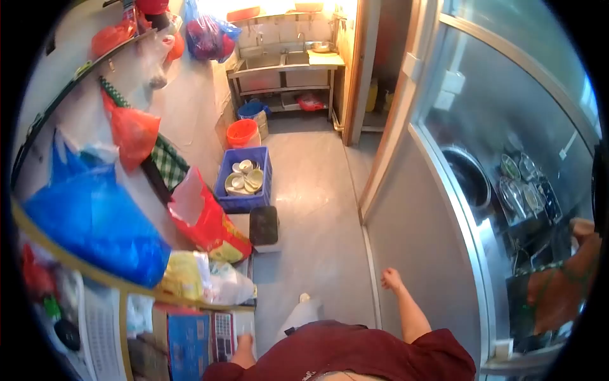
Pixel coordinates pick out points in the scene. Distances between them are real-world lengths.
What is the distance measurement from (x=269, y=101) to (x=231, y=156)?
2.975 feet

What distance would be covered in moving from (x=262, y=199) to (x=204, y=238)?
0.722 meters

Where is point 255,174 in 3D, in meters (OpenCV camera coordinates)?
(-0.483, -0.129, 1.711)

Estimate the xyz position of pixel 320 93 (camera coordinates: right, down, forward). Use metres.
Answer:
(0.125, -1.109, 2.079)

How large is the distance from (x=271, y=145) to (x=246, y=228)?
3.217ft

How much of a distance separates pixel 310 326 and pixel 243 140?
5.460 ft

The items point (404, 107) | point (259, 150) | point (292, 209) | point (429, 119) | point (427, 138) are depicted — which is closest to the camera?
point (427, 138)

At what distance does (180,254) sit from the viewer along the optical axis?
535 millimetres

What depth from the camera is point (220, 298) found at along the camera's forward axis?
64.0 centimetres

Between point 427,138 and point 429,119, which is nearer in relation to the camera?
point 427,138

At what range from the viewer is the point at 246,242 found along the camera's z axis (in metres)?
1.204

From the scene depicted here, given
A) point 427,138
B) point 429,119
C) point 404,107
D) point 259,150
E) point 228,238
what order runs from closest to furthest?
point 427,138 → point 404,107 → point 429,119 → point 228,238 → point 259,150

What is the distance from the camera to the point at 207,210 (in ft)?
2.386

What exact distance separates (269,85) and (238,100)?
385 mm

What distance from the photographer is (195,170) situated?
32.81 inches

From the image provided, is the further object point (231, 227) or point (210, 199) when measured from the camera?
point (231, 227)

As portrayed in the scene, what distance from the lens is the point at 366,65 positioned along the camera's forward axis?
124.8cm

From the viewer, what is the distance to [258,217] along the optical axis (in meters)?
1.415

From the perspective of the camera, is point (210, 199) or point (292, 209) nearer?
point (210, 199)

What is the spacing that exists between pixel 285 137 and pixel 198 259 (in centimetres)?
170.4

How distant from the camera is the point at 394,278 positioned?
22.34 inches

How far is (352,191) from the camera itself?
69.41 inches

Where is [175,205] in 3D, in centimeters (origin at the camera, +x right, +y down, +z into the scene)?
(-57.6, 7.1, 69.1)
